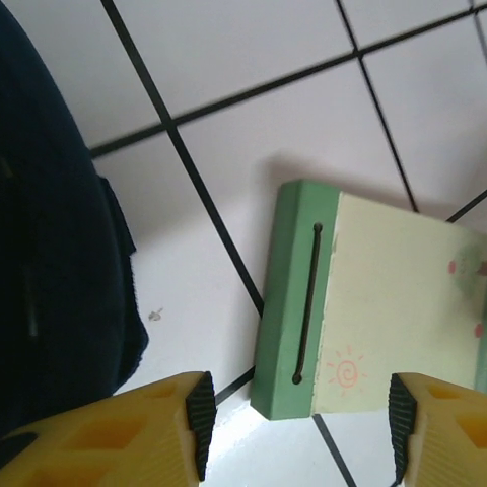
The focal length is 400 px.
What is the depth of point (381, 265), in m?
0.178
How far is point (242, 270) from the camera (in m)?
0.160
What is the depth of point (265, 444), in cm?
16.6
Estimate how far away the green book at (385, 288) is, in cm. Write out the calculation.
True size ≈ 9.0 cm
Edge pixels: (369, 411), (397, 208)
Size in pixels = √((397 - 369)² + (411 - 208)²) = 205 px
Depth = focal length · true size / size in pixels = 400 · 9.0 / 205 = 17.6 cm
